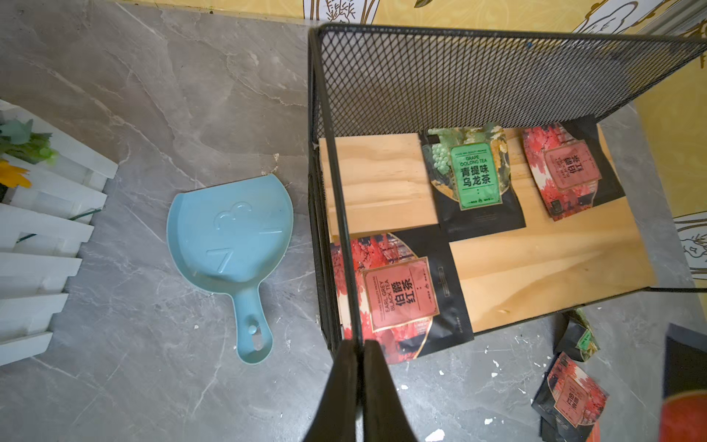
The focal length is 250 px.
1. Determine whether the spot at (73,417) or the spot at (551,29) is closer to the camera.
The spot at (73,417)
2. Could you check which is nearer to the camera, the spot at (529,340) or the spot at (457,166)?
The spot at (457,166)
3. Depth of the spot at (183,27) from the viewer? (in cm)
35.9 cm
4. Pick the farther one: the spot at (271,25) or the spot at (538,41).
The spot at (271,25)
